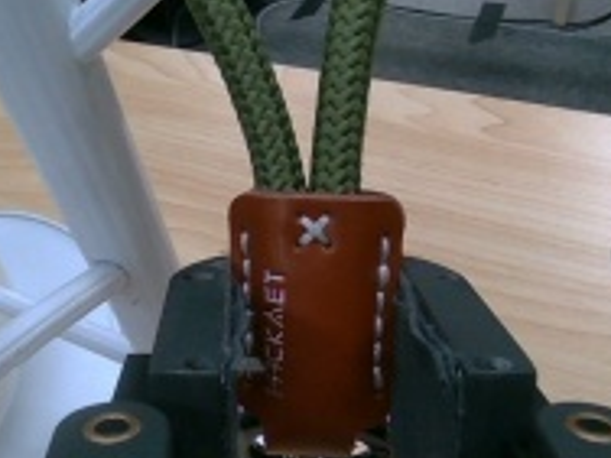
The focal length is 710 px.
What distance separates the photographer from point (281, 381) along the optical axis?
91 mm

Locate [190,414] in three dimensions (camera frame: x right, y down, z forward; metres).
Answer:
(-0.012, 0.020, 0.073)

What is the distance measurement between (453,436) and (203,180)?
0.996 ft

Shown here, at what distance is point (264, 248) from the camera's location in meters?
0.089

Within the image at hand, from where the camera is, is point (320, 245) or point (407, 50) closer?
point (320, 245)

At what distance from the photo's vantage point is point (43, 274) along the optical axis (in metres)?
0.321

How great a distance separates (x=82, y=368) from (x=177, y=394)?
23.0cm

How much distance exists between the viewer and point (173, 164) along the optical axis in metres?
0.378

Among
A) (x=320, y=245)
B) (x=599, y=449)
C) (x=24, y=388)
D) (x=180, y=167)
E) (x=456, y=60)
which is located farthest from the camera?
(x=456, y=60)

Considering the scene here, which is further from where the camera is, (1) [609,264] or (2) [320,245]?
(1) [609,264]

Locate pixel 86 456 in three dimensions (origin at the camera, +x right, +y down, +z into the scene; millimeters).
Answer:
(-20, 21, 63)

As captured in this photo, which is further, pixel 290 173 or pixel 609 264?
pixel 609 264

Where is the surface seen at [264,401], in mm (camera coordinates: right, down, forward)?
(-5, 23, 92)

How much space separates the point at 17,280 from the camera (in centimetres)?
32.1

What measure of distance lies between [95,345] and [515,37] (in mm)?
1433

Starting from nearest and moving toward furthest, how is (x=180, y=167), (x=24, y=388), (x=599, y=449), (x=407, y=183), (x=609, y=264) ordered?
(x=599, y=449) → (x=24, y=388) → (x=609, y=264) → (x=407, y=183) → (x=180, y=167)

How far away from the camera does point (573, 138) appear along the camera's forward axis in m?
0.360

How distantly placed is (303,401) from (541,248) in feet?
0.815

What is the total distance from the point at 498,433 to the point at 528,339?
22.4cm

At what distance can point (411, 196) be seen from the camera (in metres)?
0.345

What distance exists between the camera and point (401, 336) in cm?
9.1

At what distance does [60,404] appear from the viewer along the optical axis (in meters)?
0.273
